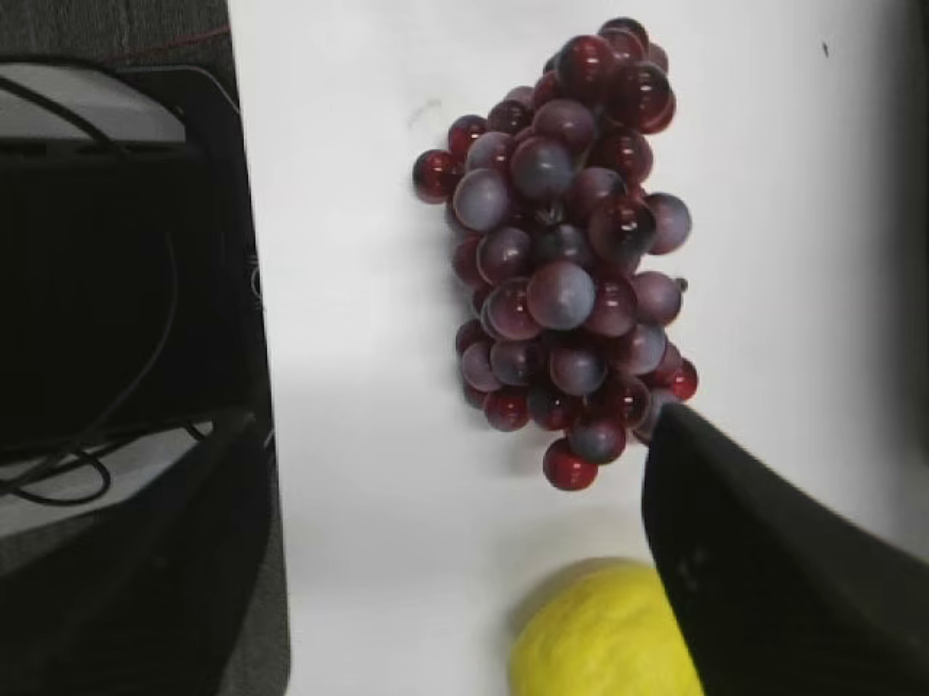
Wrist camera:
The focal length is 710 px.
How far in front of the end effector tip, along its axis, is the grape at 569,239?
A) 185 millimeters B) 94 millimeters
B
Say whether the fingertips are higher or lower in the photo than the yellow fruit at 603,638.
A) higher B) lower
A
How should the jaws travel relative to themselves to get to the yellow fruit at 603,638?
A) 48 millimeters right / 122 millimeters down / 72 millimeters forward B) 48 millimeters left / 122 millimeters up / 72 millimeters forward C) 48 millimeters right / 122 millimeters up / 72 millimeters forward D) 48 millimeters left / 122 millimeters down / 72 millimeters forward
A
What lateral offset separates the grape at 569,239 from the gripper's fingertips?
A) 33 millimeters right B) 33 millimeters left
A
